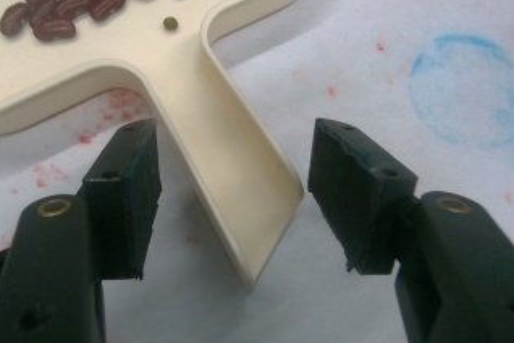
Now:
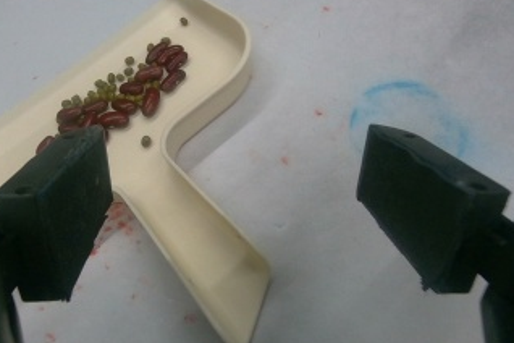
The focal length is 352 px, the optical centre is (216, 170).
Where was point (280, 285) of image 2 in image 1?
[299, 226]
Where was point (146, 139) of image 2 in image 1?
[171, 22]
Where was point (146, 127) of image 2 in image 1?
[174, 4]
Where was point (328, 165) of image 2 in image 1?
[378, 110]
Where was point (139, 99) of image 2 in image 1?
out of view
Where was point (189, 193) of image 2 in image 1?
[215, 100]
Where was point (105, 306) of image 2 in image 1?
hidden
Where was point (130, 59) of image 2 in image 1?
out of view
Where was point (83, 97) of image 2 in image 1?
out of view
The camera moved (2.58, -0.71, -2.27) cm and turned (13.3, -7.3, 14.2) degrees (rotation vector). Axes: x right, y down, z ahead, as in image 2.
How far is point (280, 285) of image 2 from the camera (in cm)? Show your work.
Same point in image 1: (299, 226)
Lens distortion: small
With the camera's turn undone = (299, 226) rotated by (-13.3, 7.3, -14.2) degrees = (378, 287)
Parallax in x = 378 - 280 = 98 px
Pixels from centre = 378 - 216 = 162 px
Depth = (focal length * move right - pixels from centre * move ahead) / parallax = (352 * 2.58 - 162 * (-2.27)) / 98 = (908.16 - (-367.74)) / 98 = 1275.9 / 98 = 13.0 cm
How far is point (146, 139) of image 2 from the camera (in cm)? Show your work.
Same point in image 1: (171, 22)
Lens distortion: small
With the camera's turn undone = (171, 22) rotated by (-13.3, 7.3, -14.2) degrees = (195, 120)
Parallax in x = 195 - 146 = 49 px
Pixels from centre = 195 - 216 = -21 px
Depth = (focal length * move right - pixels from centre * move ahead) / parallax = (352 * 2.58 - (-21) * (-2.27)) / 49 = (908.16 - 47.67) / 49 = 860.49 / 49 = 17.6 cm
